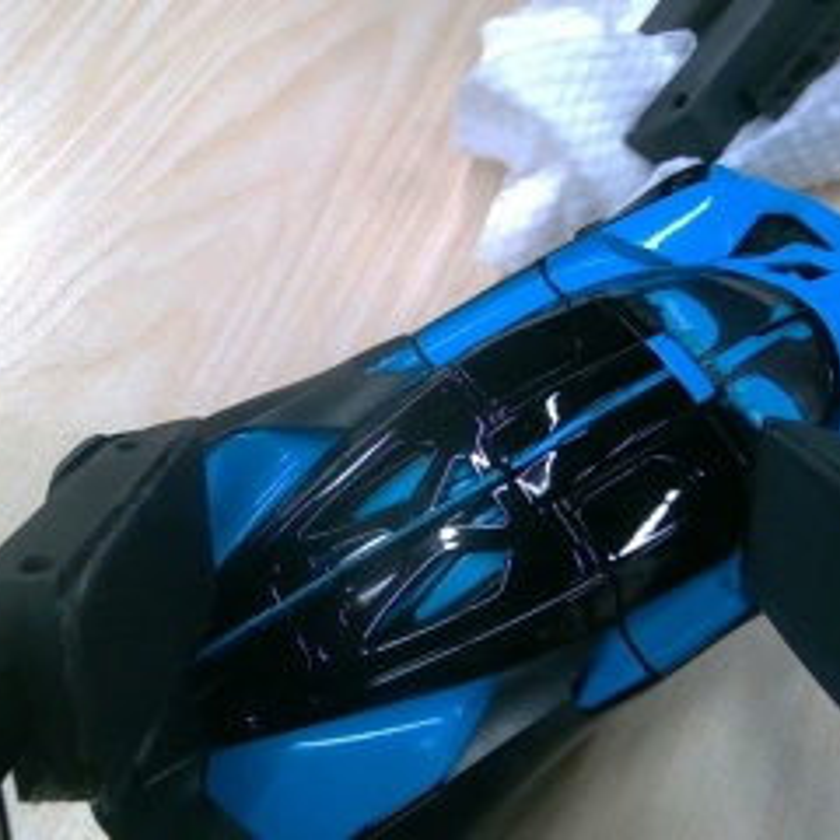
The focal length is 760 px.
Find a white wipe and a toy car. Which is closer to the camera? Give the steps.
White wipe: at (568, 78), depth ≈ 14.0 cm
Toy car: at (474, 495), depth ≈ 9.7 cm
Compare the depths: 9.7 < 14.0
Closer: toy car
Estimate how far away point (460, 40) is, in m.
0.18
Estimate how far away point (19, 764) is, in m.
0.06
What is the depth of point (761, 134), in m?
0.14
